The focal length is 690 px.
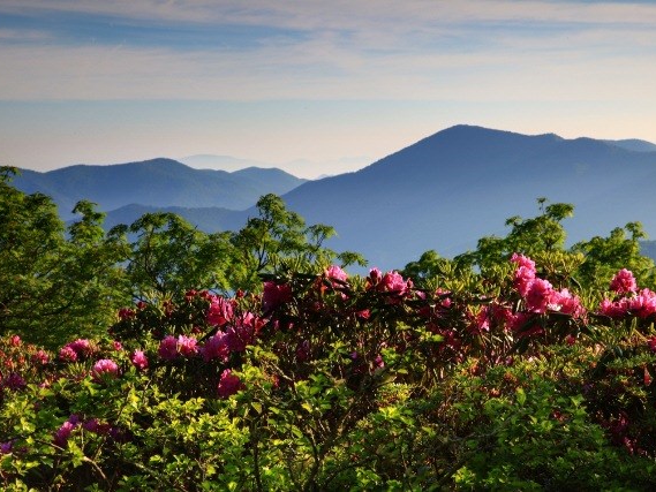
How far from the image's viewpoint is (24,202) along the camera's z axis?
81.4 feet

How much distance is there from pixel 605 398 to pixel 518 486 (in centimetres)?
118

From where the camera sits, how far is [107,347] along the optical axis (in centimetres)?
716

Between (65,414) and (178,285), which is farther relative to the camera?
(178,285)

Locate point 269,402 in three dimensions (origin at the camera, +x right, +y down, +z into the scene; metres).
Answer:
(-0.35, 0.92, 4.08)

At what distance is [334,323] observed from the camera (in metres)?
4.93

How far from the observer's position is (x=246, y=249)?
24810mm

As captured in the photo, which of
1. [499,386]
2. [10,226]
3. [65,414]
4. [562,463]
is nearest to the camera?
[562,463]

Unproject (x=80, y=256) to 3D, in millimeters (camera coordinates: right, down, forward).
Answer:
(-8119, 341, 22774)

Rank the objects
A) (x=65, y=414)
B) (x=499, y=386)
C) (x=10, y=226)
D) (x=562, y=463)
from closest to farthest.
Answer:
1. (x=562, y=463)
2. (x=499, y=386)
3. (x=65, y=414)
4. (x=10, y=226)

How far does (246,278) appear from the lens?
2096 centimetres

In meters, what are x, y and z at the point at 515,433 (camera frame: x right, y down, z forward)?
(1.01, 1.01, 3.72)

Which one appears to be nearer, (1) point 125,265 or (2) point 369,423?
(2) point 369,423

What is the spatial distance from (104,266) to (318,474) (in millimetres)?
18723

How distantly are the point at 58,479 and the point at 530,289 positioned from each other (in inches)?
143

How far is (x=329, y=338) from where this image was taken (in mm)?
5231

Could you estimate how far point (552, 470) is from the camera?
159 inches

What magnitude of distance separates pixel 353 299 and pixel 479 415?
114cm

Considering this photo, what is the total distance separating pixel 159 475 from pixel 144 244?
20.8 m

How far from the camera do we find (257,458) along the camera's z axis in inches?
157

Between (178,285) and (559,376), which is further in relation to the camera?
(178,285)

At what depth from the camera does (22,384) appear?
23.9ft

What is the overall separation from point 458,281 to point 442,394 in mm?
984
